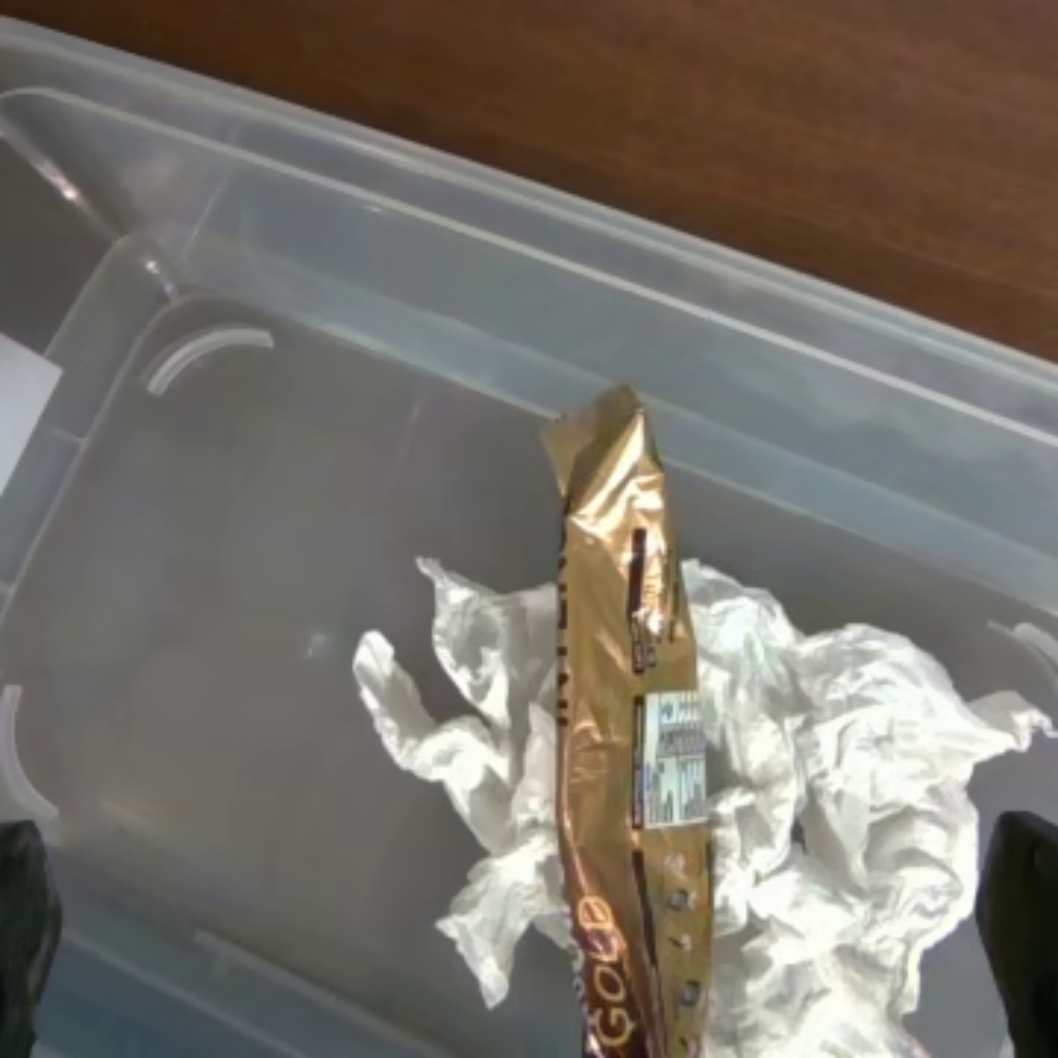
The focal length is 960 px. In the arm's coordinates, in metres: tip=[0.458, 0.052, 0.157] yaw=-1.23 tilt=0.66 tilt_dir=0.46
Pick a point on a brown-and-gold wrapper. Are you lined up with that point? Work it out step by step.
Brown-and-gold wrapper: at (630, 736)
Going straight down, the gripper lands at: (565, 792)
Error right in the picture: about 0.014 m
Error up in the picture: about 0.012 m
Picture right, in the arm's axes = (cos(yaw), sin(yaw)) = (cos(-1.23), sin(-1.23)) = (0.334, -0.942)
Picture up, in the arm's axes = (-sin(yaw), cos(yaw)) = (0.942, 0.334)
Move = error right * picture right + error up * picture up = 0.014 * (0.334, -0.942) + 0.012 * (0.942, 0.334) = (0.016, -0.009) m
Goal = tip + move = (0.458, 0.052) + (0.016, -0.009) = (0.474, 0.043) m
Length of the move = sqrt(0.016^2 + (-0.009)^2) = 0.018 m
Lined up (within 0.02 m)? 0.018 < 0.02, so yes
